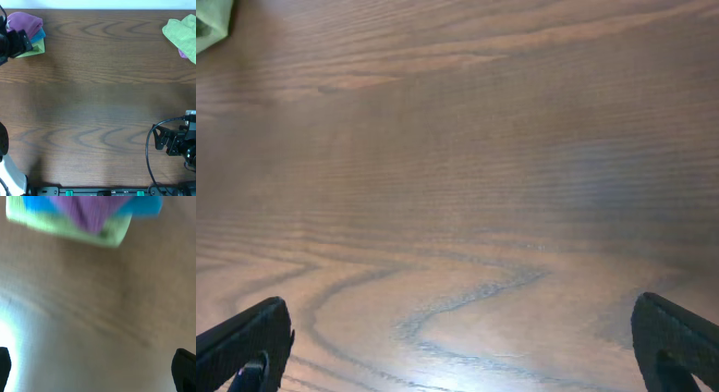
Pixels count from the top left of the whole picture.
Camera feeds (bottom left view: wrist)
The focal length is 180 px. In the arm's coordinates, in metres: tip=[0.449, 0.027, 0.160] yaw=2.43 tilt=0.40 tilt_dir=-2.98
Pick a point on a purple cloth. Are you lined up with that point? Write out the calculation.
Purple cloth: pixel (88, 209)
Spot straight below the gripper: (58, 300)
Gap right in the picture: about 0.018 m
Gap up in the picture: about 0.097 m
Picture right, in the arm's axes = (cos(yaw), sin(yaw)) = (cos(2.43), sin(2.43)) = (-0.757, 0.653)
Picture up, in the arm's axes = (-sin(yaw), cos(yaw)) = (-0.653, -0.757)
Move = gap right * picture right + gap up * picture up = 0.018 * (-0.757, 0.653) + 0.097 * (-0.653, -0.757) = (-0.077, -0.062) m
New position = tip + move = (0.449, 0.027) + (-0.077, -0.062) = (0.372, -0.035) m
Distance to move = sqrt((-0.077)^2 + (-0.062)^2) = 0.099 m
Lined up (within 0.02 m)? 0.099 >= 0.02, so no
